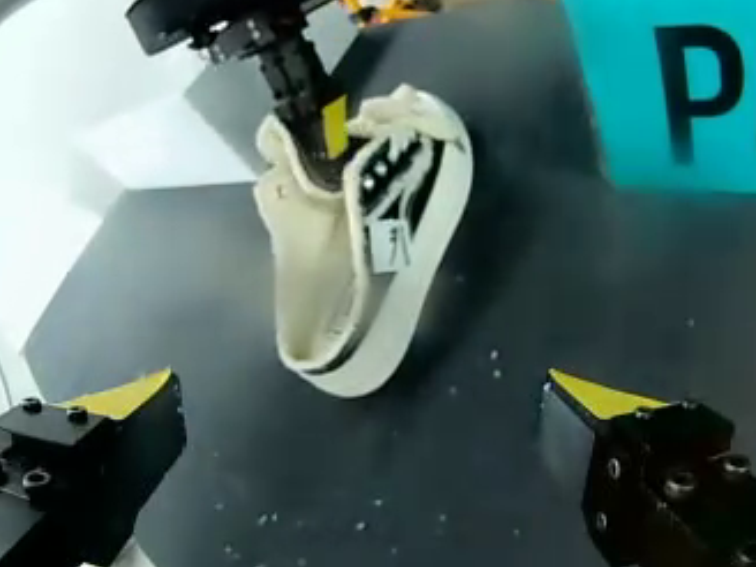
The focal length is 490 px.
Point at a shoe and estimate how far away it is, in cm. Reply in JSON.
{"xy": [358, 250], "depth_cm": 29.3}
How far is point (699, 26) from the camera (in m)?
0.18
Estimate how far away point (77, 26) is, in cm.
134.8
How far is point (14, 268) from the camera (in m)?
1.25
